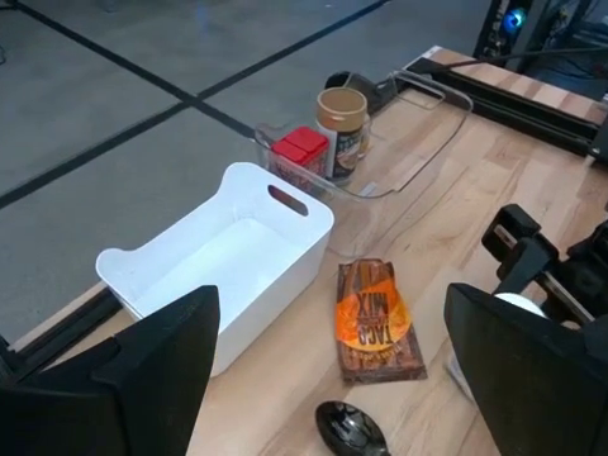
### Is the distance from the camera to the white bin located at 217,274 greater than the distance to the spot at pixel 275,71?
no

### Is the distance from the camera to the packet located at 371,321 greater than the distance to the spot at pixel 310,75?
no

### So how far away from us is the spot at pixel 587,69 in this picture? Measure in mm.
The depth is 2372 millimeters.

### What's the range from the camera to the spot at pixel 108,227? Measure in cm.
Around 167.1 centimeters.

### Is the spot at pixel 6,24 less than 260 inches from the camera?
yes

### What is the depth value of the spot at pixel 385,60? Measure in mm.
Depth: 2701 millimeters.

